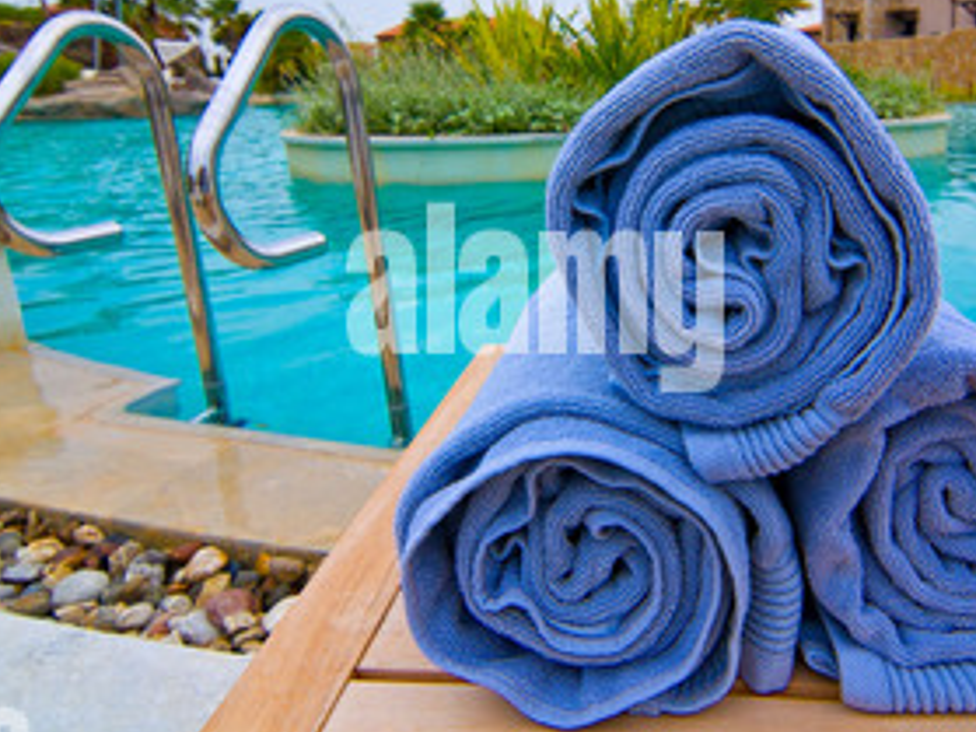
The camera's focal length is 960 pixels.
quick check: the pool ladder or pixel (820, 264) closer to cam?
Answer:
Pixel (820, 264)
I'd like the distance from the camera to pixel (197, 541).
Answer:
2.10 m
Which of pixel (159, 684) and pixel (928, 558) is the camera farther from?
Answer:
Pixel (159, 684)
How far is pixel (159, 684) away from the pool ladder at (190, 180)?
Answer:
0.91 m
